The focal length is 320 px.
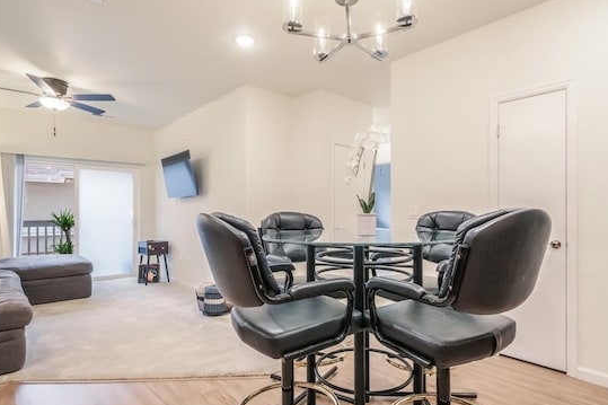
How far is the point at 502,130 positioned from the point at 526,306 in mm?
1416

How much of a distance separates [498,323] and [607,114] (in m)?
1.87

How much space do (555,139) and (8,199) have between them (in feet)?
22.7

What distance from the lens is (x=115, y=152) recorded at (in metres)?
6.15

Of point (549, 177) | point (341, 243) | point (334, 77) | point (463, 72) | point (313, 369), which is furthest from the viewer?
point (334, 77)

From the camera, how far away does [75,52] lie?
3.39 meters

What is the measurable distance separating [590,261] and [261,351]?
7.66ft

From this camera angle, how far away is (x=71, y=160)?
19.0ft

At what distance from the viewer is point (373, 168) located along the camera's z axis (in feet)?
7.21

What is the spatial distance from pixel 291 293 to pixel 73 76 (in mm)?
4189

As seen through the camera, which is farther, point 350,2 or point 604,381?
point 604,381

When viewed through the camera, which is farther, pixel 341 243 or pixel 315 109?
pixel 315 109

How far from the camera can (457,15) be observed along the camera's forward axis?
2.57m

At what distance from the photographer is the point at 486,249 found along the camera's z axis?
100 cm

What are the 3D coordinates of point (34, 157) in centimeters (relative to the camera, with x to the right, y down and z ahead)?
(-429, -71, 550)

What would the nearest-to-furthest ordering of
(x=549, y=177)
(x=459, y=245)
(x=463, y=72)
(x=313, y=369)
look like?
(x=459, y=245) → (x=313, y=369) → (x=549, y=177) → (x=463, y=72)

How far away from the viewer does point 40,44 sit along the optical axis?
3.25 metres

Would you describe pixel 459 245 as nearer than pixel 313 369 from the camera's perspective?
Yes

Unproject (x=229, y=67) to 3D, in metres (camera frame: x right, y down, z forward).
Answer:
(-0.81, -1.50, 3.68)

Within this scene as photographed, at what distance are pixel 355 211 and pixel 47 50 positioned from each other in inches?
151

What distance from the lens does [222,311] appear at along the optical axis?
148 inches

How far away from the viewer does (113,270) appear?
6.18 m

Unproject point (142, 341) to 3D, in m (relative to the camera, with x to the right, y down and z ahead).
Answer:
(-1.48, 1.28, 3.05)
